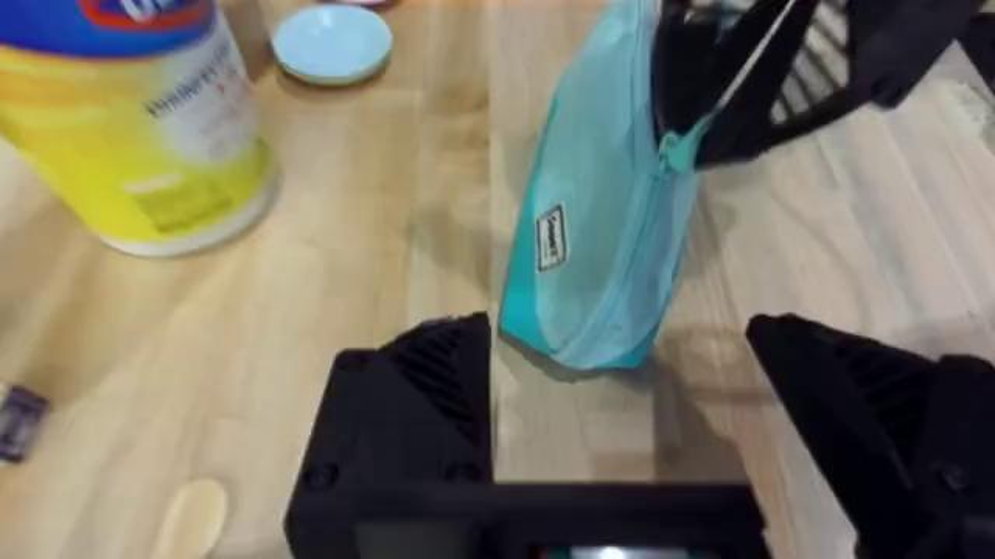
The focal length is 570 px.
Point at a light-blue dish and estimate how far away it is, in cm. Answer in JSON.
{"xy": [331, 44], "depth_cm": 39.4}
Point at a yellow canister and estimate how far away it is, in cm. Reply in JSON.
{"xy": [126, 126], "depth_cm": 23.3}
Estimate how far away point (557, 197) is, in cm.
28.5
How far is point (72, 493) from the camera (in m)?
0.24
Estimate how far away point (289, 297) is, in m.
0.30
